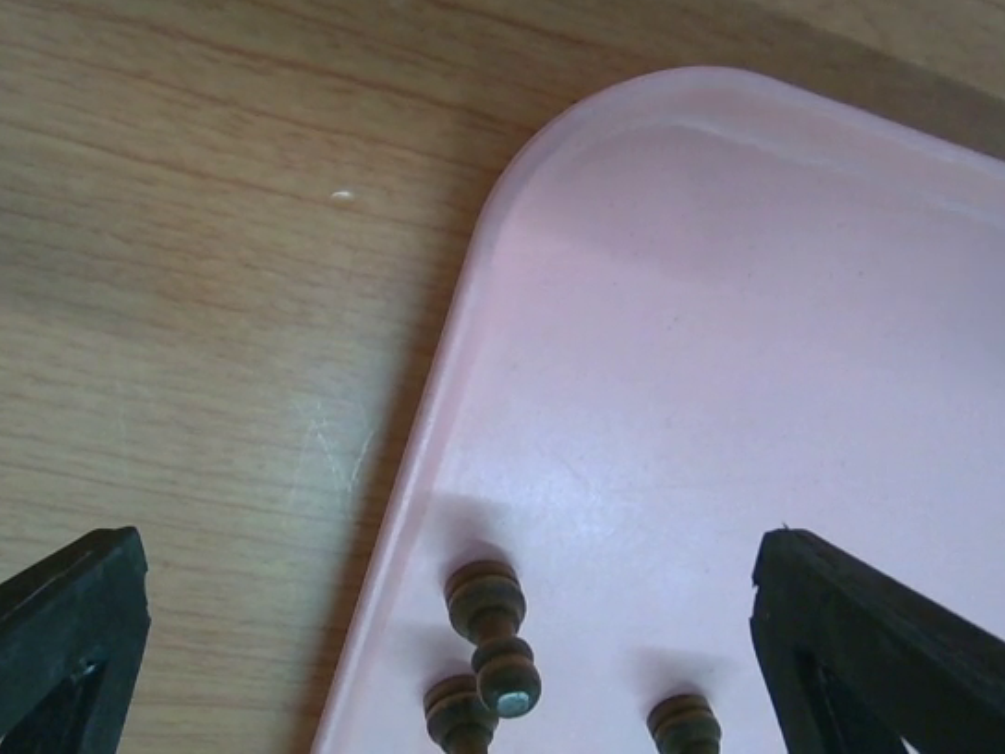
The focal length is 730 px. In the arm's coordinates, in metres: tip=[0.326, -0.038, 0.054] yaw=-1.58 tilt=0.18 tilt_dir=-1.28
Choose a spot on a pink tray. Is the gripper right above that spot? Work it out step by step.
Pink tray: pixel (750, 302)
Where the gripper would land: (420, 451)
Error right in the picture ≈ 0.063 m
Error up in the picture ≈ 0.021 m
Picture right, in the arm's axes = (cos(yaw), sin(yaw)) = (cos(-1.58), sin(-1.58)) = (-0.009, -1.000)
Picture up, in the arm's axes = (-sin(yaw), cos(yaw)) = (1.000, -0.009)
Move = error right × picture right + error up × picture up = 0.063 × (-0.009, -1.000) + 0.021 × (1.000, -0.009) = (0.020, -0.063) m
Goal = tip + move = (0.326, -0.038) + (0.020, -0.063) = (0.346, -0.101) m
Distance to move = √(0.020² + (-0.063)²) = 0.066 m
Lined up (within 0.02 m)? 0.066 ≥ 0.02, so no
